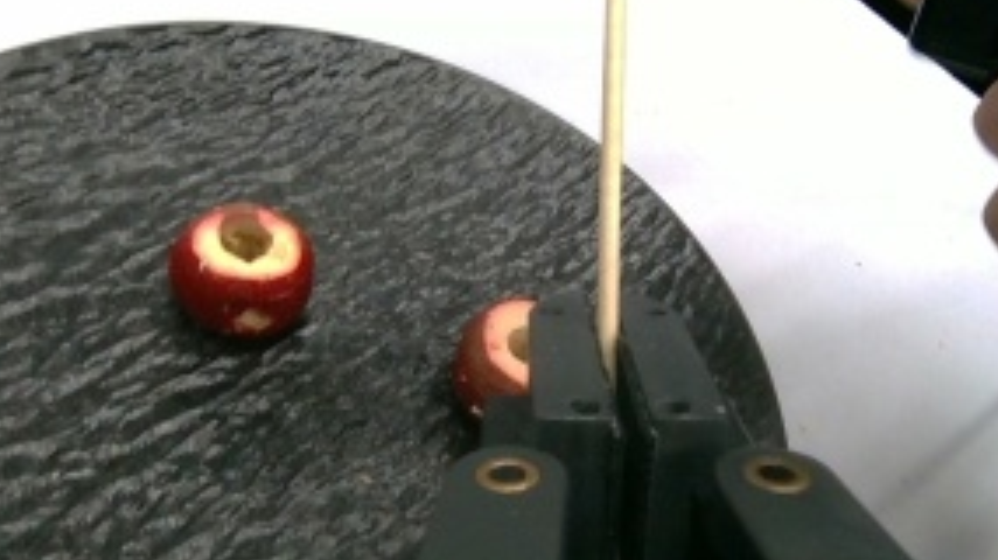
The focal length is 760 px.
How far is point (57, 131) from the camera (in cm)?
17.0
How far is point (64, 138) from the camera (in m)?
0.170
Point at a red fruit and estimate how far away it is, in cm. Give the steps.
Location: (243, 250)
Edge pixels: (169, 271), (313, 271)
Span in pixels = 313 − 169 = 144 px
Physical span ≈ 2.8 cm
Distance = focal length × physical span / span in pixels = 760 × 2.8 / 144 = 14.8 cm
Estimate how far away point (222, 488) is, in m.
0.141
